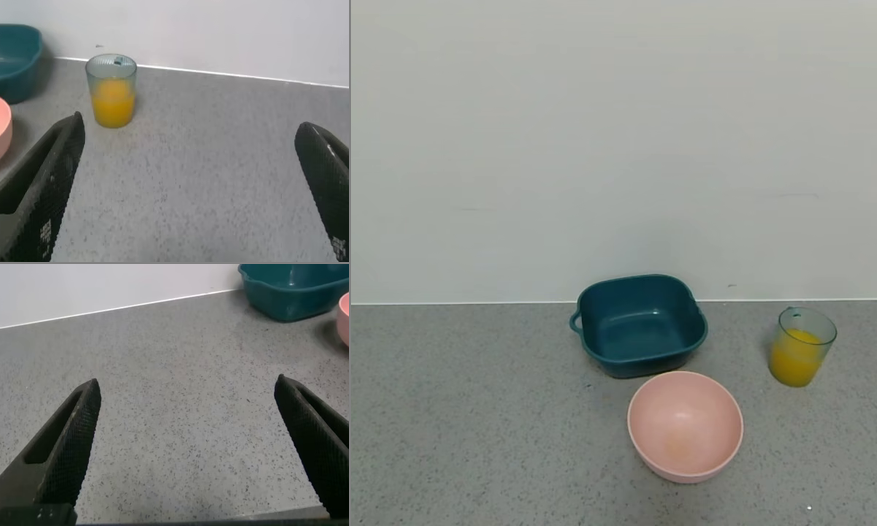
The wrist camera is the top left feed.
<question>What is the true length of the cup at pixel (112, 90), not its size in pixels?</question>
<answer>131 mm</answer>
<question>Edge to edge, how wide is the cup at pixel (112, 90)?</question>
<answer>74 mm</answer>
<question>What's the range from the camera to the cup at pixel (112, 90)?</question>
<answer>467 mm</answer>
